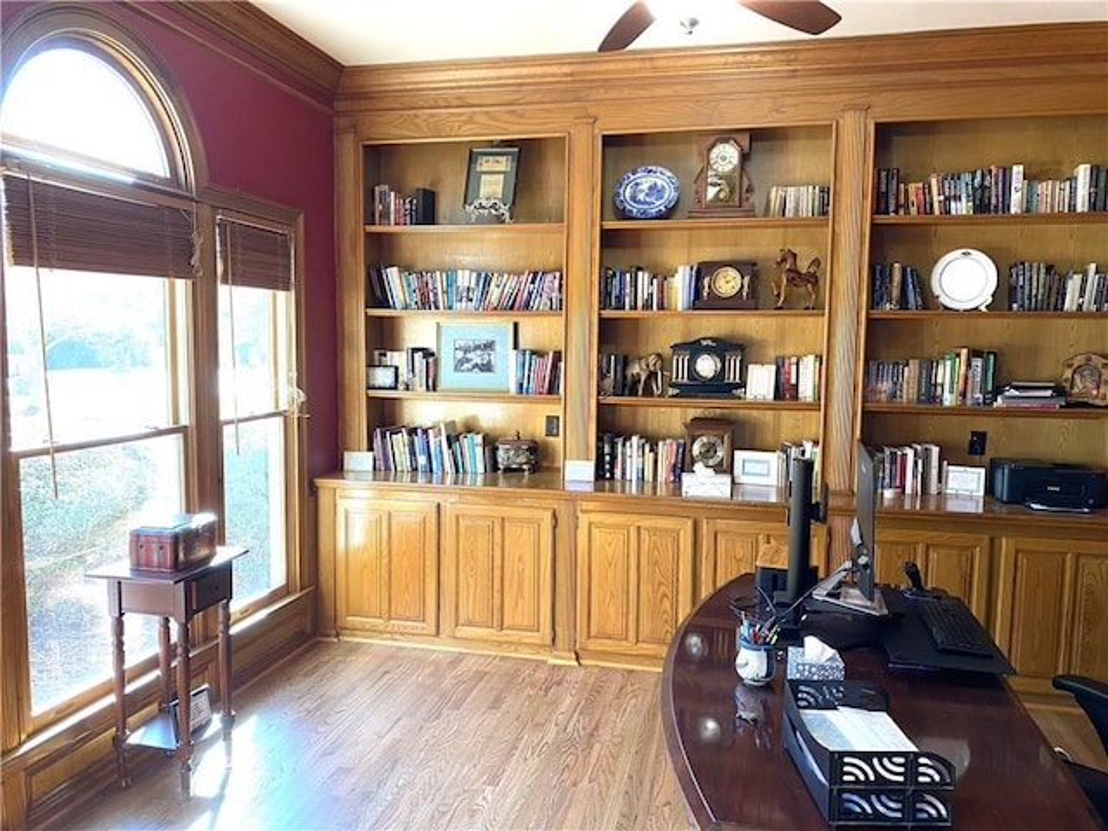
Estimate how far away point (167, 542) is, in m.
2.635
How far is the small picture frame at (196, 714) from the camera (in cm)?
283.4
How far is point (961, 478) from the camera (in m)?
3.713
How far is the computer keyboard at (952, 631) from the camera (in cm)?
205.7
